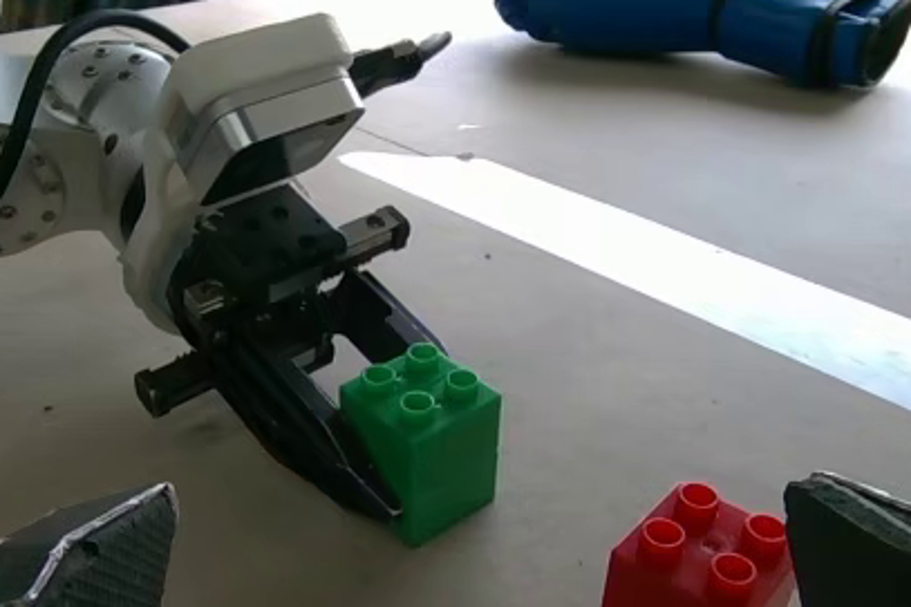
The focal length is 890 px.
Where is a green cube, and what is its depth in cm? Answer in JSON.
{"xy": [424, 415], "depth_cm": 22.1}
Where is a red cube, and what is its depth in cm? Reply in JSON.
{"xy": [701, 576], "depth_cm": 17.9}
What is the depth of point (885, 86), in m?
0.54
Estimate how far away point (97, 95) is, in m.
0.28
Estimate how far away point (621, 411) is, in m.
0.28
